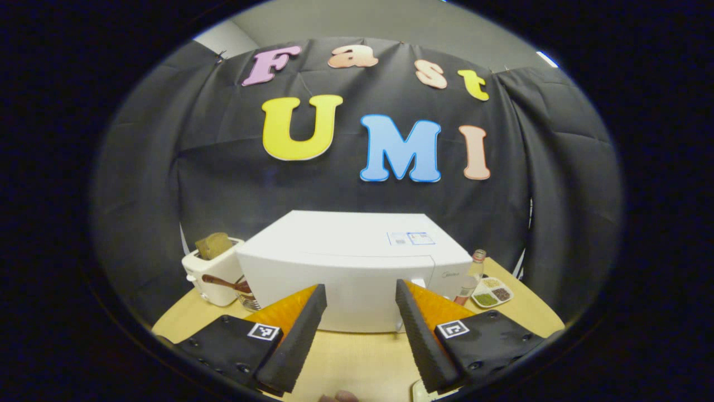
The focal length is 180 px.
The surface at 318,99 sits 0.650m from the camera.
Going straight from the surface at 310,209 to the surface at 481,91 covers 1.305m.
The Euclidean distance from the surface at 266,297 to the surface at 318,99 measures 0.840m.
From where the picture was taken, the surface at 481,91 is about 0.694m away.
The z-distance from the camera to the surface at 266,297 is 0.305m.
From where the picture was taken, the surface at 500,205 is about 0.765m away.
